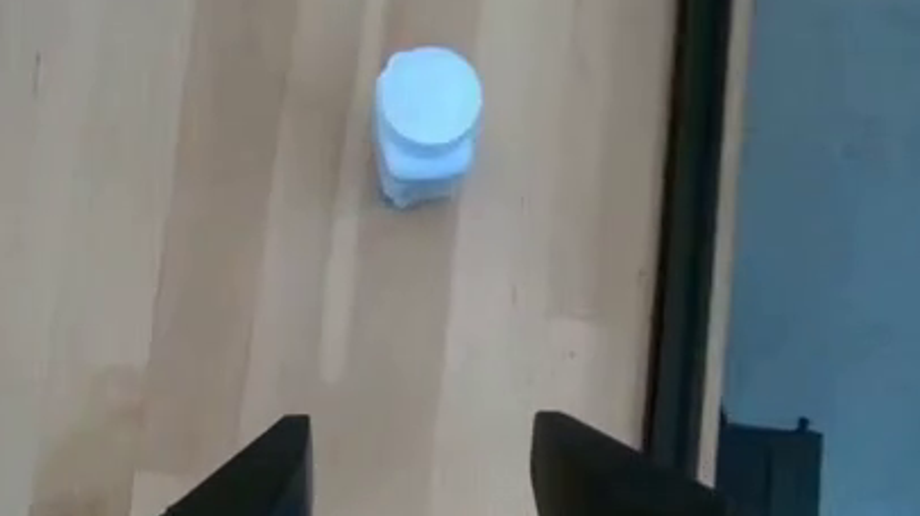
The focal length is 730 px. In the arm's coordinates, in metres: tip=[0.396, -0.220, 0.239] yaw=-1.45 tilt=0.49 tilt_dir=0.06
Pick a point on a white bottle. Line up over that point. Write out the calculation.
White bottle: at (431, 93)
Spot straight below the gripper: (368, 426)
Gap right in the image ≈ 0.022 m
Gap up in the image ≈ 0.128 m
Image right, in the arm's axes = (cos(yaw), sin(yaw)) = (cos(-1.45), sin(-1.45)) = (0.121, -0.993)
Image up, in the arm's axes = (-sin(yaw), cos(yaw)) = (0.993, 0.121)
Move = gap right * image right + gap up * image up = 0.022 * (0.121, -0.993) + 0.128 * (0.993, 0.121) = (0.130, -0.006) m
Goal = tip + move = (0.396, -0.220) + (0.130, -0.006) = (0.526, -0.226) m
Distance to move = sqrt(0.130^2 + (-0.006)^2) = 0.130 m
Lined up before the move (within 0.02 m)? 0.130 >= 0.02, so no
